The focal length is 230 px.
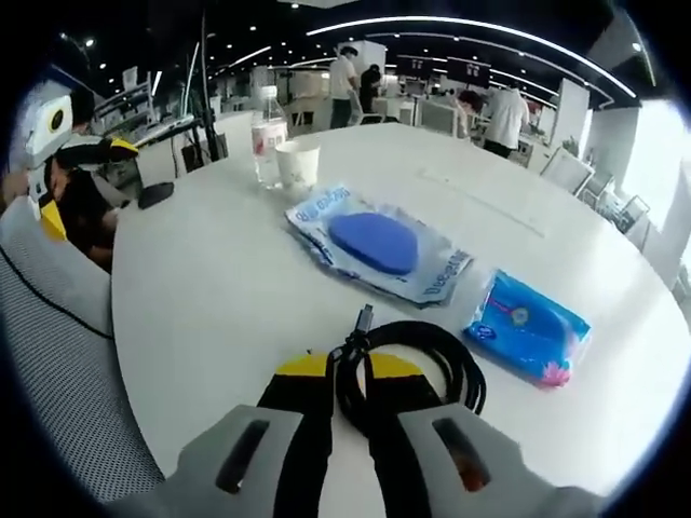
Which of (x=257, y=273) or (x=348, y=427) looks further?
(x=257, y=273)

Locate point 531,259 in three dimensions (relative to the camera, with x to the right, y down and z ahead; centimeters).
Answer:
(26.5, 0.7, 25.4)

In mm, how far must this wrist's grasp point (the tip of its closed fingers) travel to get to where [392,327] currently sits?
46

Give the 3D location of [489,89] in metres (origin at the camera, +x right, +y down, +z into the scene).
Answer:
(1.599, -1.886, 1.705)

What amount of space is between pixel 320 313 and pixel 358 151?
481mm

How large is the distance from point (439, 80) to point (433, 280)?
346.1 centimetres

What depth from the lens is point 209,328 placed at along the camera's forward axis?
168mm

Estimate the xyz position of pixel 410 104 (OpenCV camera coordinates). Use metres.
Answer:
(0.956, -2.330, 2.884)

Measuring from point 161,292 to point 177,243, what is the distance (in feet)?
0.30

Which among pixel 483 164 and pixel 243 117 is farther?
pixel 243 117

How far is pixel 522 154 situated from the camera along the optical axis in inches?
81.46

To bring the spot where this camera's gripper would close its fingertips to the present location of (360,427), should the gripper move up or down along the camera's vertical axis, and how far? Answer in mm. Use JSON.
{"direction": "down", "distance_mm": 57}

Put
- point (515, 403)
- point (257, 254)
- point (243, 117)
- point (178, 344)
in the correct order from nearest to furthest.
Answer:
point (515, 403) < point (178, 344) < point (257, 254) < point (243, 117)

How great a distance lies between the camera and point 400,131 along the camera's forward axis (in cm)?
82.0

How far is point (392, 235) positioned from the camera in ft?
0.83

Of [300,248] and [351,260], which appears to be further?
[300,248]

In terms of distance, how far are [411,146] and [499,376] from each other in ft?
2.17

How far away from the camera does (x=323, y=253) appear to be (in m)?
0.24

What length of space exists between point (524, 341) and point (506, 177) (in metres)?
0.57

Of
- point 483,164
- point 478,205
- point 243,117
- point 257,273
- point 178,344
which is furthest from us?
point 243,117

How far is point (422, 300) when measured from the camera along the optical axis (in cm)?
18.4

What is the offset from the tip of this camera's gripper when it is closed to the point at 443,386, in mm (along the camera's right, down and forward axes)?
(59, 44, 12)

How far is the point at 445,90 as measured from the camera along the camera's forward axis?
92.37 inches

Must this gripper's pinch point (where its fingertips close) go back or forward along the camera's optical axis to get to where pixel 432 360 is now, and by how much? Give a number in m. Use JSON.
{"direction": "forward", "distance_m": 0.030}

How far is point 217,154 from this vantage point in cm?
73.1

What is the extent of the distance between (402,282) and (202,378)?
19.4 centimetres

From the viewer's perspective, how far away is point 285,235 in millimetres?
271
